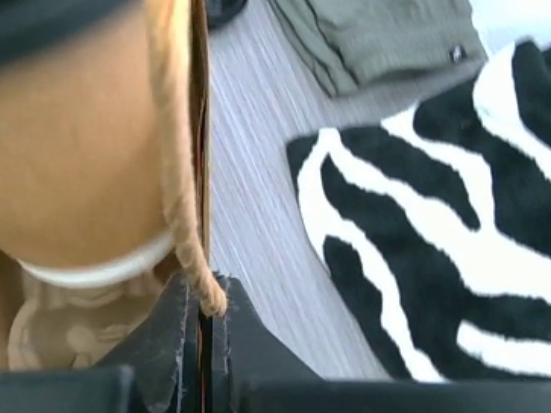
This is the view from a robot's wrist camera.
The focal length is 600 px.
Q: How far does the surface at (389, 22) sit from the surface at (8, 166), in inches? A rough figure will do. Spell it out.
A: twenty-two inches
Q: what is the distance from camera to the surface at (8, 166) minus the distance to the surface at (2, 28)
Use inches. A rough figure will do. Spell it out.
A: one inch
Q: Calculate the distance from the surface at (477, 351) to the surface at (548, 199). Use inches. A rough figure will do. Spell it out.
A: five inches
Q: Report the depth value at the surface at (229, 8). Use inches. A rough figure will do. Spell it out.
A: twenty-one inches
